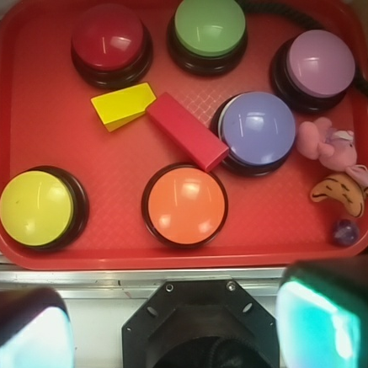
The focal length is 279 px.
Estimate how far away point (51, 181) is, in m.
0.267
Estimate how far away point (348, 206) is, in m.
0.260
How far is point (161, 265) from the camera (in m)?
0.286
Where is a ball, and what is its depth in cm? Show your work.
Pixel: (345, 231)
Edges: (346, 219), (346, 246)
Apparent size = 246 - 219 = 27 px
Physical size ~ 2.8 cm
Depth = focal length * physical size / apparent size = 279 * 2.8 / 27 = 28.9 cm
